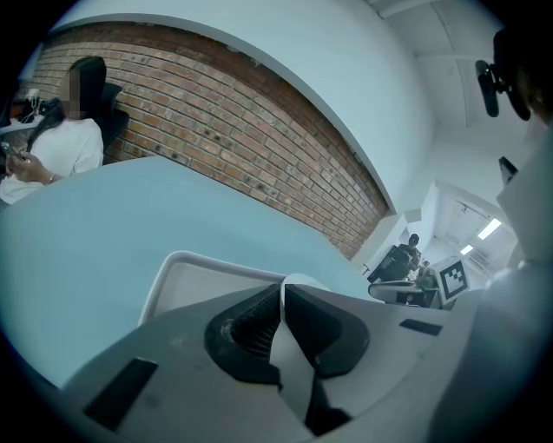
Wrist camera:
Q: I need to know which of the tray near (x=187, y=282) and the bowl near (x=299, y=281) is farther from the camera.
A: the bowl
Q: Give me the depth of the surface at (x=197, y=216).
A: 30.2 centimetres
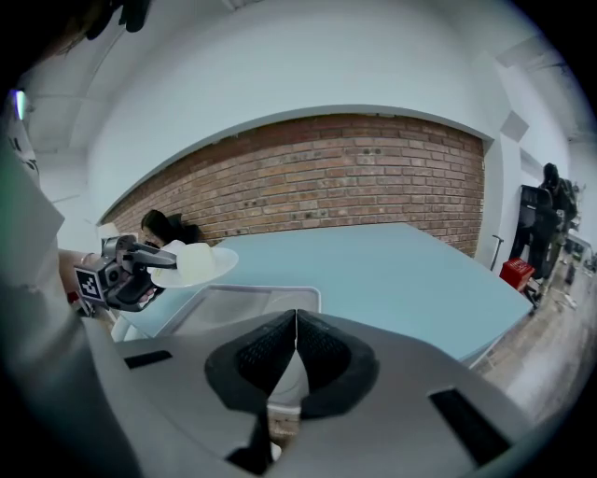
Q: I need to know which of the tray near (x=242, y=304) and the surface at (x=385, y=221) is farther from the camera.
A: the surface at (x=385, y=221)
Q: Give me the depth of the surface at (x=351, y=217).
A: 84.5 centimetres
